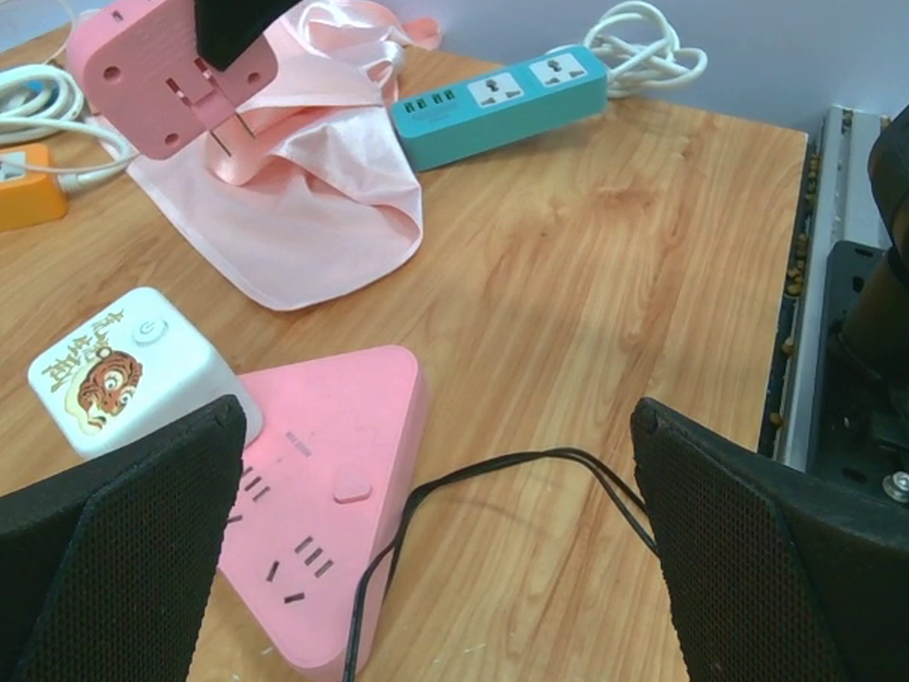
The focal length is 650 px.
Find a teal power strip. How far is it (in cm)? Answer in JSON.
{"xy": [536, 95], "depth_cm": 46.3}
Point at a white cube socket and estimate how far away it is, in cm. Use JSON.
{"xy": [133, 372], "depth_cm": 22.8}
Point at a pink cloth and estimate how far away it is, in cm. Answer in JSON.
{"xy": [297, 211], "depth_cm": 43.5}
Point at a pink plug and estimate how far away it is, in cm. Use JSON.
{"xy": [158, 94], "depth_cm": 23.4}
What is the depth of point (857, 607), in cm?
6.7
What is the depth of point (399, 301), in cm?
38.5
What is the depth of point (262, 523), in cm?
25.0
